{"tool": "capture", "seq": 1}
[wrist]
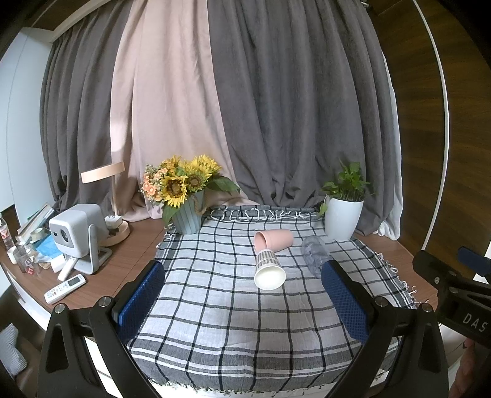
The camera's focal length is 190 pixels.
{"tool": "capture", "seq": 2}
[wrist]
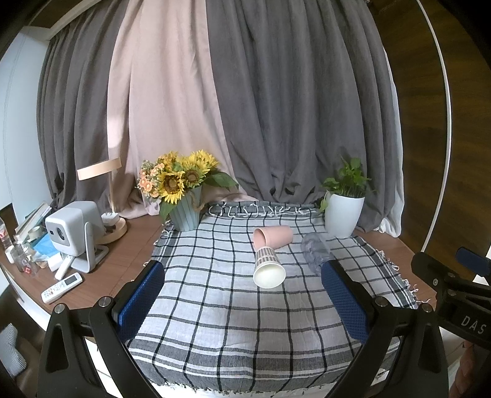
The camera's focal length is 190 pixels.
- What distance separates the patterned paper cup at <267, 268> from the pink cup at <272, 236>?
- ~139 millimetres
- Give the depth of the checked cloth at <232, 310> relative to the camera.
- ~341 millimetres
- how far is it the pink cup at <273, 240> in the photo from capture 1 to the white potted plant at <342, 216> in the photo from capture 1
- ~251 millimetres
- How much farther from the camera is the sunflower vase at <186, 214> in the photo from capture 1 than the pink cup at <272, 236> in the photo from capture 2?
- 106 millimetres
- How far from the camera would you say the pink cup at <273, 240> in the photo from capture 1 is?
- ~530 millimetres
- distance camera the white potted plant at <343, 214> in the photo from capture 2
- ~561 millimetres
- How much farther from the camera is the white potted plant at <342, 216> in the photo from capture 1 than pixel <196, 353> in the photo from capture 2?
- 329 millimetres
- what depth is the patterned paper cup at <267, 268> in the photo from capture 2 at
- ~391 millimetres
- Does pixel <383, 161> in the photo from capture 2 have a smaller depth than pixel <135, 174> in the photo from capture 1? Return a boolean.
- true
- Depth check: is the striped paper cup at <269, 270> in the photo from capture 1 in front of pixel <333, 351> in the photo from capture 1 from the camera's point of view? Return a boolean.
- false
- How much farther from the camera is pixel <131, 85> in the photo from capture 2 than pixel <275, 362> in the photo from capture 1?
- 324 millimetres
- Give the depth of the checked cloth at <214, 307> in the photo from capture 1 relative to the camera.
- ~357 millimetres
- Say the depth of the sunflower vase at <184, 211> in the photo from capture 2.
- ~613 millimetres
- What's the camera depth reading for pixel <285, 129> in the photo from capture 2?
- ~666 millimetres
